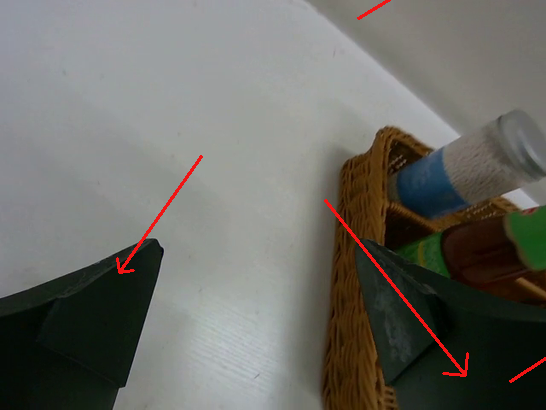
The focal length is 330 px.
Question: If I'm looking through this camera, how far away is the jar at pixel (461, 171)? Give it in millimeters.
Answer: 272

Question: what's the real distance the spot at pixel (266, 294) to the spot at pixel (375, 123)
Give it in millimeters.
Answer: 294

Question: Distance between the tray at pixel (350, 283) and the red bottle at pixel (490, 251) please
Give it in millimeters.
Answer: 104

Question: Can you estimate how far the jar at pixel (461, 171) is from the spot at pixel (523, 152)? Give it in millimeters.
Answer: 44

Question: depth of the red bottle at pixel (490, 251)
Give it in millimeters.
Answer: 226

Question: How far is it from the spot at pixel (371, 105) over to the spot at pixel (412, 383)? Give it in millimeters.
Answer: 428

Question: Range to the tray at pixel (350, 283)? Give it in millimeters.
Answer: 278

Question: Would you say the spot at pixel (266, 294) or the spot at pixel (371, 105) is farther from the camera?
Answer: spot at pixel (371, 105)

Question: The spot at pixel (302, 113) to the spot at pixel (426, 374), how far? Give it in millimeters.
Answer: 335

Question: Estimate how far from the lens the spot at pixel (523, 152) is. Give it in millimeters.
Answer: 238

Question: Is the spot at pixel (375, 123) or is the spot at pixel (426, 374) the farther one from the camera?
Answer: spot at pixel (375, 123)

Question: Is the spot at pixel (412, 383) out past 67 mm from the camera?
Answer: yes

